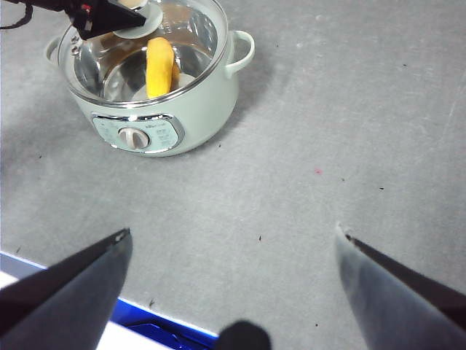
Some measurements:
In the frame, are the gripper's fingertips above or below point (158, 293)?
The gripper's fingertips appear above point (158, 293) in the frame.
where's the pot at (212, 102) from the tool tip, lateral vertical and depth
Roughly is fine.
Looks like 4 centimetres left, 0 centimetres up and 33 centimetres forward.
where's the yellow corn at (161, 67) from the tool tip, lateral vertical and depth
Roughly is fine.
Looks like 12 centimetres left, 4 centimetres up and 41 centimetres forward.
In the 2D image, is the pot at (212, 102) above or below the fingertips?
The pot at (212, 102) appears above the fingertips in the 2D image.
